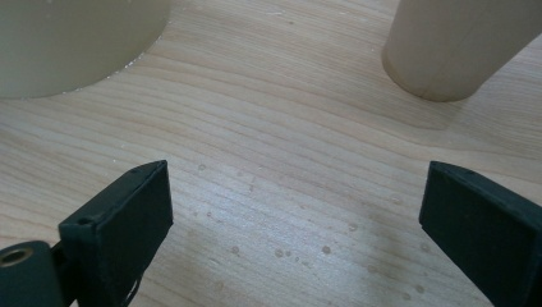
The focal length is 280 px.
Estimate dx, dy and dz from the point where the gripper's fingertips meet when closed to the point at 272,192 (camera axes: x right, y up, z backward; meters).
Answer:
(-0.008, -0.010, -0.008)

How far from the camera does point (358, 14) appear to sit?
18.0cm

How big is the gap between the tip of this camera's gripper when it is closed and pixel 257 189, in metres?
0.02

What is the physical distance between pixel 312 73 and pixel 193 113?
6.8cm

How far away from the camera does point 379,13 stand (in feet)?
0.59

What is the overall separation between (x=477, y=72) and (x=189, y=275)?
5.94 inches

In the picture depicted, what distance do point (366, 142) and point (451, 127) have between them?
4.6cm

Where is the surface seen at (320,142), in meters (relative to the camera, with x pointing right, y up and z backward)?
(0.024, 0.005, -0.133)

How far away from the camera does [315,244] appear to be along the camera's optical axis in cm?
11.0

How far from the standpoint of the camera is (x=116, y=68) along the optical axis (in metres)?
0.15

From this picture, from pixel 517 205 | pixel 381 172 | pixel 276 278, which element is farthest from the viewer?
pixel 381 172

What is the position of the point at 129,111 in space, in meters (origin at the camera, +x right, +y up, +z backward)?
(-0.071, 0.021, -0.140)

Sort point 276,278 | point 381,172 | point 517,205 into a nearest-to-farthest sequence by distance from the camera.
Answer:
point 517,205, point 276,278, point 381,172

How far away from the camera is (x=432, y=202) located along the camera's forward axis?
0.08m

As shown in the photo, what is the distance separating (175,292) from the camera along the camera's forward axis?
102mm

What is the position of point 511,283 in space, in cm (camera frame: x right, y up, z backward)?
(5.3, -2.9, -6.1)

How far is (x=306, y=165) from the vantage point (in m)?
0.13

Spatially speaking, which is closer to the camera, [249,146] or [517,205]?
[517,205]

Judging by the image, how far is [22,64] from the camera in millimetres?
129

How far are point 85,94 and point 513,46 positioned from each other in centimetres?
20.0

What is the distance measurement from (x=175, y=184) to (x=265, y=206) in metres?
0.04

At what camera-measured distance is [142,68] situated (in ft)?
0.51

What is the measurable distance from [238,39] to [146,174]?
11.8cm

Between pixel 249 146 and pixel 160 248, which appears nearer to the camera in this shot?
pixel 160 248

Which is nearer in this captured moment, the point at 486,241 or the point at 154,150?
the point at 486,241

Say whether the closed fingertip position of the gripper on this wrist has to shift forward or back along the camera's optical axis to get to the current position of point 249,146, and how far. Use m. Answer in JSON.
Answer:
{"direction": "forward", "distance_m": 0.019}

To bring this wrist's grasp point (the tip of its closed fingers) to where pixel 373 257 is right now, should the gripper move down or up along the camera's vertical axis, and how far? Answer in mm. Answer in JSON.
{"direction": "down", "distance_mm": 34}
